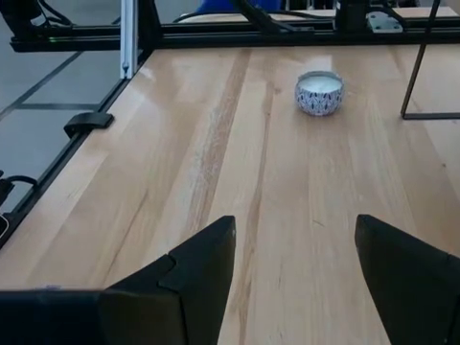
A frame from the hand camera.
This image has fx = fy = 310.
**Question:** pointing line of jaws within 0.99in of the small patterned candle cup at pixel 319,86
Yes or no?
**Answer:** No

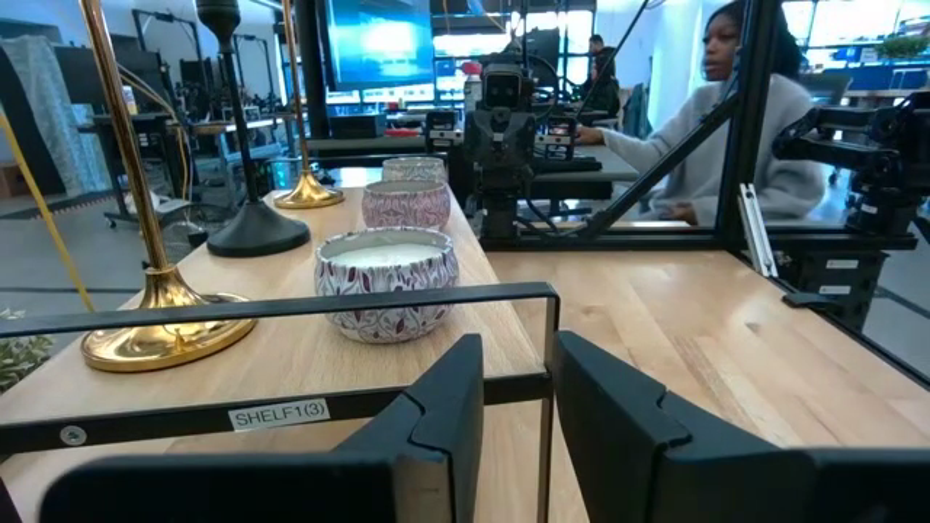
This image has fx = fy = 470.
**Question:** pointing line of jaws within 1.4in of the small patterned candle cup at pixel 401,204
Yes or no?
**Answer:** No

